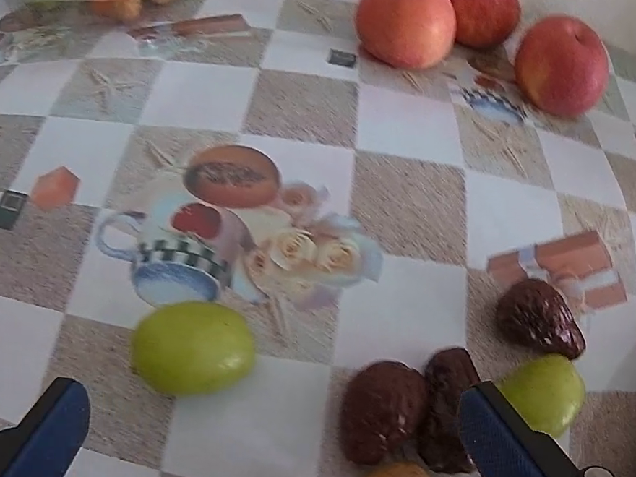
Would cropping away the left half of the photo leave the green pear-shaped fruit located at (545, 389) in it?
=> yes
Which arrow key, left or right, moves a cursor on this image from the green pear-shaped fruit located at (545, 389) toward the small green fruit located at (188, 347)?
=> left
